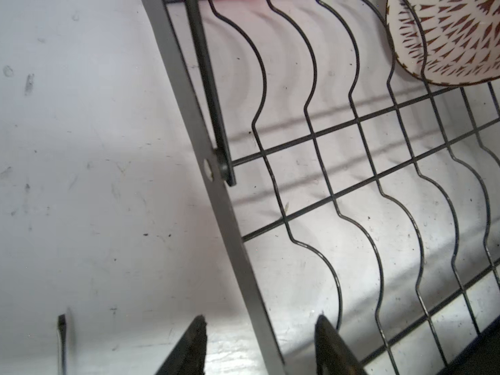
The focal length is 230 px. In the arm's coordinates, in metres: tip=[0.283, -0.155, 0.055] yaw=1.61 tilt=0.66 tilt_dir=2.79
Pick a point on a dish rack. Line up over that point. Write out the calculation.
Dish rack: at (447, 253)
Going straight down, the gripper lands at: (235, 296)
Gap right in the picture ≈ 0.162 m
Gap up in the picture ≈ 0.019 m
Picture right, in the arm's axes = (cos(yaw), sin(yaw)) = (cos(1.61), sin(1.61)) = (-0.039, 0.999)
Picture up, in the arm's axes = (-sin(yaw), cos(yaw)) = (-0.999, -0.039)
Move = gap right × picture right + gap up × picture up = 0.162 × (-0.039, 0.999) + 0.019 × (-0.999, -0.039) = (-0.025, 0.161) m
Target = tip + move = (0.283, -0.155) + (-0.025, 0.161) = (0.258, 0.006) m
Distance to move = √((-0.025)² + 0.161²) = 0.163 m
Lined up before moving (within 0.02 m)? 0.163 ≥ 0.02, so no
